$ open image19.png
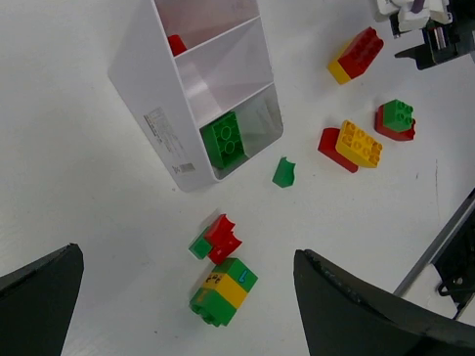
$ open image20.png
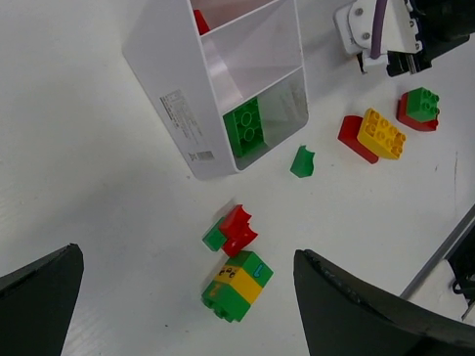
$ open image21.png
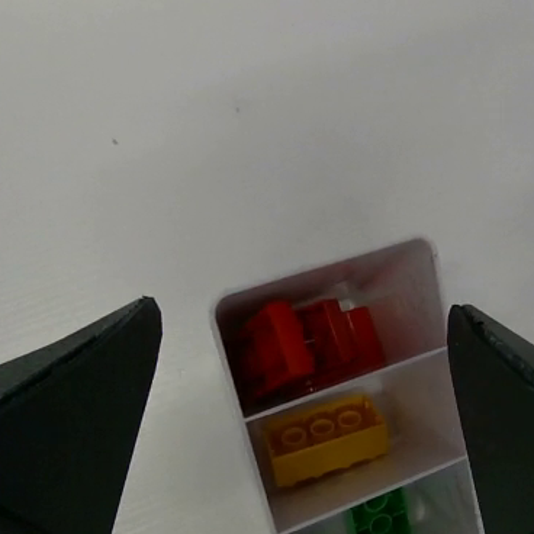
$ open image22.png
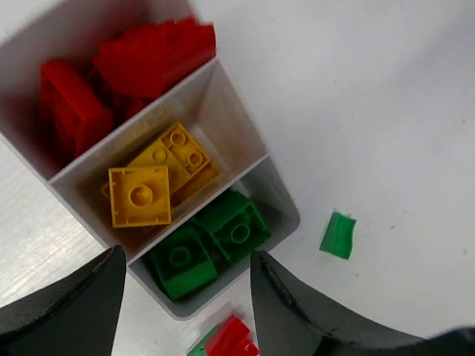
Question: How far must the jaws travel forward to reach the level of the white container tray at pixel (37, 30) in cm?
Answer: 6.5cm

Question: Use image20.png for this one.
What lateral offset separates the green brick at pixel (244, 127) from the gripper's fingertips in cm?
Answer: right by 4.3cm

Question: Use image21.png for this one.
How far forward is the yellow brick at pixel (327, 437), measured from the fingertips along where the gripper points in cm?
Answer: 3.1cm

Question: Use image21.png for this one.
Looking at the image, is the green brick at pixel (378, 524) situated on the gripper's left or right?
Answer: right

